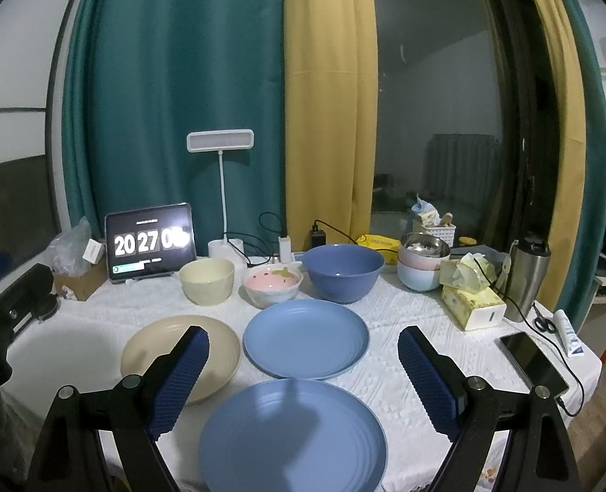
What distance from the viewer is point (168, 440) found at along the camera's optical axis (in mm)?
211

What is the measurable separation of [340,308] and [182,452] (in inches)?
13.50

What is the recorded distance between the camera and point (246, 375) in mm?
331

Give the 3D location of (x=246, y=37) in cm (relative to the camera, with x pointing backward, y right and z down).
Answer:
(-50.5, -14.4, -53.8)

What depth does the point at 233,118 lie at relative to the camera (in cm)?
58.7

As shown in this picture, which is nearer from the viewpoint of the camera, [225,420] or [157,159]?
[225,420]

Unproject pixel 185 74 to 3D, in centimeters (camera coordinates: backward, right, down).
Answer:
(-52.4, -30.4, -44.9)

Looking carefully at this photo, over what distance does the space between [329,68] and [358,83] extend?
0.080 meters

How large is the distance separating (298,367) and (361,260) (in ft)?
0.980

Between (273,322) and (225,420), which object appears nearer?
(225,420)

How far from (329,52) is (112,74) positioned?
1.909 ft

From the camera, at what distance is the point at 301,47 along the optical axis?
18.95 inches

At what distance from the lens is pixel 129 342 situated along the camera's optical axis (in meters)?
0.335

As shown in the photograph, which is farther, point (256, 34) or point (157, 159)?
point (157, 159)

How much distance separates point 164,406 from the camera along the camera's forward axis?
0.207 feet

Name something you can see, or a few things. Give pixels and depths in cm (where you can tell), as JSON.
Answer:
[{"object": "tablet clock", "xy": [150, 243], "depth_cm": 58.9}, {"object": "phone", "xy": [532, 361]}, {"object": "tissue box", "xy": [471, 303], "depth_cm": 38.1}, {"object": "cream bowl", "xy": [206, 280]}, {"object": "pink strawberry bowl", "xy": [272, 286]}, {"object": "desk lamp", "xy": [221, 140], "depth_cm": 53.9}]

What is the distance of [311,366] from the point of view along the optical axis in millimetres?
345

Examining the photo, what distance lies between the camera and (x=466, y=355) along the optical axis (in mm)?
335
